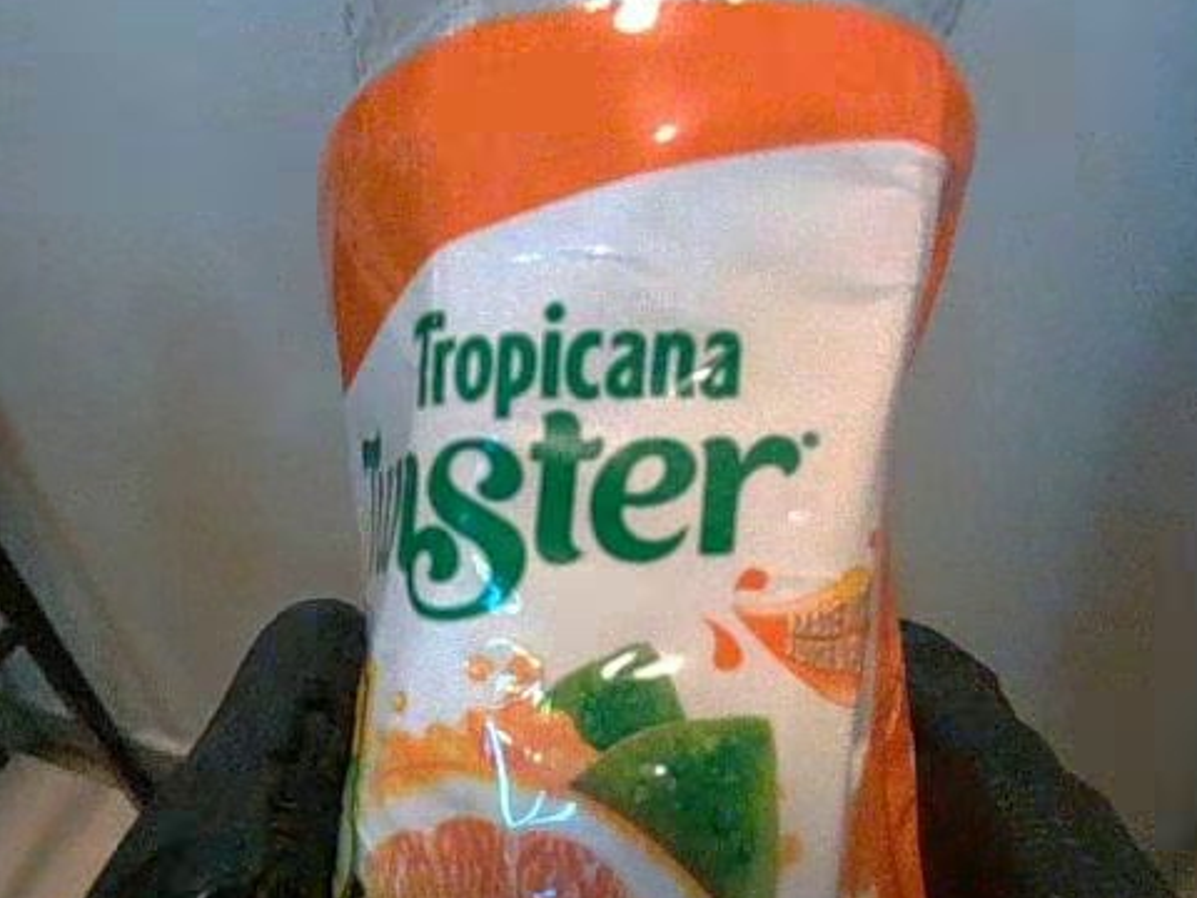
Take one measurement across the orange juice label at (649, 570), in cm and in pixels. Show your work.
True size: about 3.5 cm
Endpoints: (366, 568), (887, 573)
Size in pixels = sqrt((887 - 366)^2 + (573 - 568)^2) = 521 px
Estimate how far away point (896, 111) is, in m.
0.063
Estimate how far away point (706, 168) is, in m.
0.061
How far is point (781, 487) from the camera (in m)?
0.062
